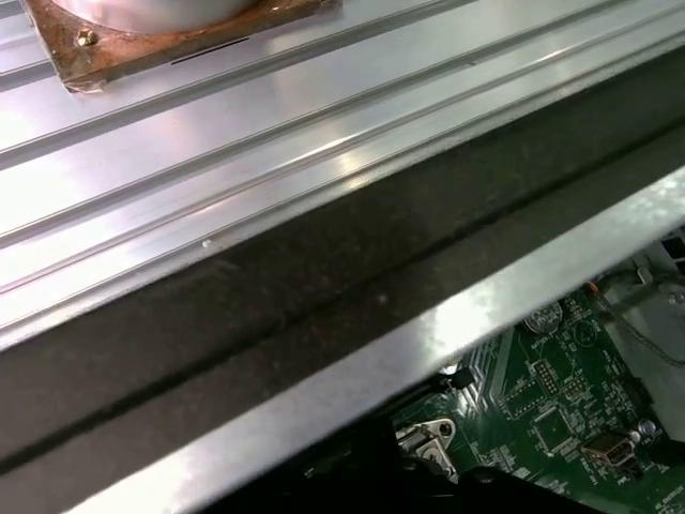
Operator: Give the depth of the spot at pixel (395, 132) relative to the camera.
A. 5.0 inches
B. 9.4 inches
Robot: B. 9.4 inches
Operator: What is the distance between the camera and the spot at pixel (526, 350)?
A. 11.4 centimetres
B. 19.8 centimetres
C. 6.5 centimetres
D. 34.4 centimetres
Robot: B. 19.8 centimetres
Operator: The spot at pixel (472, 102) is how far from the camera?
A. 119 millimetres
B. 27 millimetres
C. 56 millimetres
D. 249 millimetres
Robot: D. 249 millimetres
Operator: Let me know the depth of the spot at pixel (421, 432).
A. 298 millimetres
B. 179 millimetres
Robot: B. 179 millimetres
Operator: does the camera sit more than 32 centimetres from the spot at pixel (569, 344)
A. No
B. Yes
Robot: A. No
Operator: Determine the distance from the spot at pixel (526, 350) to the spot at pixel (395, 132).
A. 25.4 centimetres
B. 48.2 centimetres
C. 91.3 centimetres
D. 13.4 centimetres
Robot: D. 13.4 centimetres
